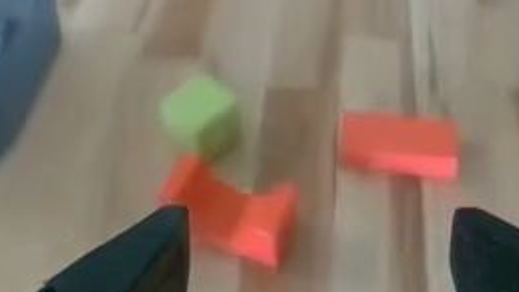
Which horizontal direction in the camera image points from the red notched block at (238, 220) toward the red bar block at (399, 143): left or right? Right.
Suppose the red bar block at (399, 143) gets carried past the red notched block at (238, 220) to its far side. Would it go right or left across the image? Left.
